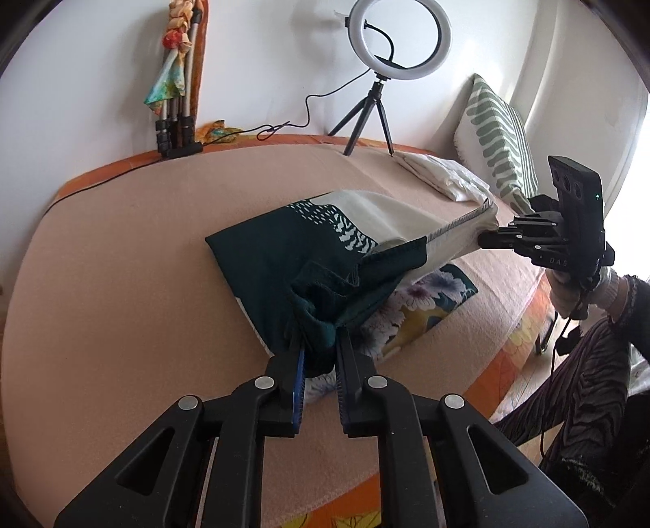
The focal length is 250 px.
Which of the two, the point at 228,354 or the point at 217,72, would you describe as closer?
the point at 228,354

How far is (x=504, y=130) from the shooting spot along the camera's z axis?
61.7 centimetres

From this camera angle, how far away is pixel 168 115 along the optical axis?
0.32 m

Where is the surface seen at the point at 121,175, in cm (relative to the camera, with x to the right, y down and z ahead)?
(-34.1, -16.3, 30.0)

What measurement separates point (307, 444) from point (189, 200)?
295 millimetres

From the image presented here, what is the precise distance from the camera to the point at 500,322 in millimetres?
250

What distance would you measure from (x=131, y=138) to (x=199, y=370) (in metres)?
0.48

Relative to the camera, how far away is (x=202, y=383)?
0.15 meters

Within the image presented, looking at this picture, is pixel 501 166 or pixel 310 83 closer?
pixel 310 83

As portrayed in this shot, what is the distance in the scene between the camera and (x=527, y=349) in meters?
0.23

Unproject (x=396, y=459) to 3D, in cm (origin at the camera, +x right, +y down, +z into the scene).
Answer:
(1.8, 4.4, 4.4)

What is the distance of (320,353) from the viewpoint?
0.11 metres

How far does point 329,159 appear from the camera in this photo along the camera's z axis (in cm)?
44.0

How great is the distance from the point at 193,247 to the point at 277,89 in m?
0.42

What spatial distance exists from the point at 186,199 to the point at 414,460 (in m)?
0.33

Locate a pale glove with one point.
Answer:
(577, 291)

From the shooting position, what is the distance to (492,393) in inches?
7.15
